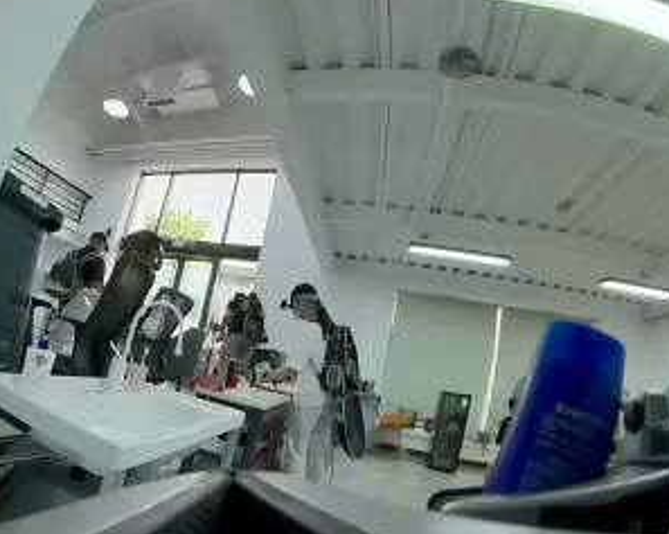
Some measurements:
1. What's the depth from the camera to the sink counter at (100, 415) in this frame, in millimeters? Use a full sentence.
From the viewpoint of this photo, the sink counter at (100, 415) is 732 millimeters away.
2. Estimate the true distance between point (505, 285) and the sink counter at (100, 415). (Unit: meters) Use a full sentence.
Between point (505, 285) and the sink counter at (100, 415), the distance is 5.982 meters.
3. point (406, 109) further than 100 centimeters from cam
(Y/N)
Y
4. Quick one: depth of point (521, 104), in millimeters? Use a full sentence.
Measured from the camera, point (521, 104) is 2056 millimeters away.
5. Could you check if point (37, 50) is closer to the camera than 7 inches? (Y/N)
N
